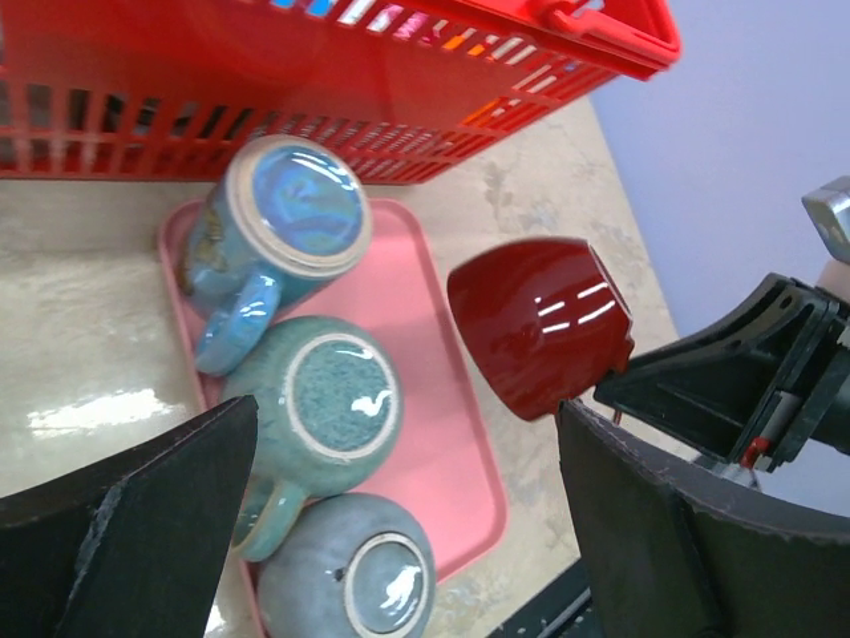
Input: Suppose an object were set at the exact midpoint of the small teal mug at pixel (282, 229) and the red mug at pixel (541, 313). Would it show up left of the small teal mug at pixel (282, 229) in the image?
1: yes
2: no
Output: 2
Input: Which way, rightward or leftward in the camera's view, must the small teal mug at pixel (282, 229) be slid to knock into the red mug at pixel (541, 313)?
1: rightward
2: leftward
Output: 1
